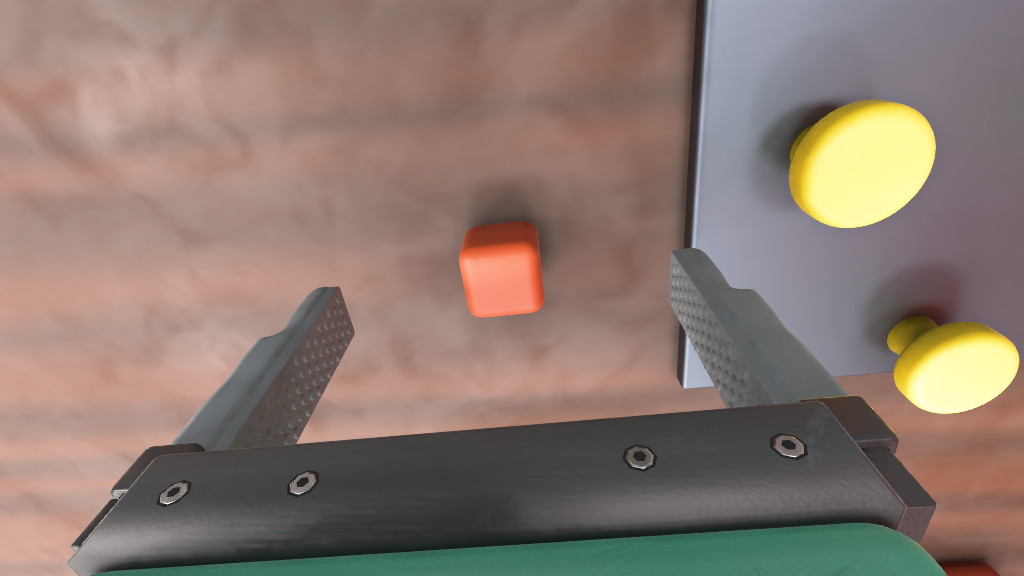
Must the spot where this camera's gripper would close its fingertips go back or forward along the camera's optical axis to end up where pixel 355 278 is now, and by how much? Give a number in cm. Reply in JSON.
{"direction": "forward", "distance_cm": 3.2}

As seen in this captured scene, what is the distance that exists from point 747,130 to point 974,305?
122mm

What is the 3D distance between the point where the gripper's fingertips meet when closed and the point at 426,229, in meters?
0.045

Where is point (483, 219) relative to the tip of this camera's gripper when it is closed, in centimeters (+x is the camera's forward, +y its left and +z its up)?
(1.9, 0.8, 2.8)

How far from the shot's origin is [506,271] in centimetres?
16.3

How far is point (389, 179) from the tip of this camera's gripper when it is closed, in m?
0.061

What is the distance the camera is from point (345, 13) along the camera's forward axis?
0.152m

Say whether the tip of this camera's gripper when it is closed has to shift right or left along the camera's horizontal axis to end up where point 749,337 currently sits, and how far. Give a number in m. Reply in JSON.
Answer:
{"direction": "right", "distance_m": 0.057}

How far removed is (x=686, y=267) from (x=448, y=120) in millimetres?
94

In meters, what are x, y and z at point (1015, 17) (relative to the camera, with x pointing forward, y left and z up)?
(0.140, -0.148, 0.079)

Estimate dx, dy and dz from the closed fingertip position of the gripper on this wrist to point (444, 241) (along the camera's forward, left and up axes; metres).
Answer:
(0.023, 0.024, 0.020)

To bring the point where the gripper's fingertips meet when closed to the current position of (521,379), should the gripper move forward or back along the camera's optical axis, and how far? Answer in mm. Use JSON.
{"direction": "forward", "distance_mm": 56}

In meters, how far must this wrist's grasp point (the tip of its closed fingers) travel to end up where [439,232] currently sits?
0.041

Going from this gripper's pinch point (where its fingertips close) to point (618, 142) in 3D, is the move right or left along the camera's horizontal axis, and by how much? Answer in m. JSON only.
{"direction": "right", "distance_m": 0.040}

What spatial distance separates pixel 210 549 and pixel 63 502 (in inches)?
11.93

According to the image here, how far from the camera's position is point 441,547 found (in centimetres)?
6.3

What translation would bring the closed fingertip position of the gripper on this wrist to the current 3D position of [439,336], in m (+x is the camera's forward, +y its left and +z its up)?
(0.045, 0.029, -0.019)

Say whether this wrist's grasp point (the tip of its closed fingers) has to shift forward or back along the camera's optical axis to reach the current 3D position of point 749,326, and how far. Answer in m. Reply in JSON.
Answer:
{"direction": "back", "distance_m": 0.051}

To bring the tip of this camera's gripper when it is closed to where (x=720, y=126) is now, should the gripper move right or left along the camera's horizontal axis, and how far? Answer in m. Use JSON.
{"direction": "right", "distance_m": 0.070}

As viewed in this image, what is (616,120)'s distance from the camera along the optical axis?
0.166 metres
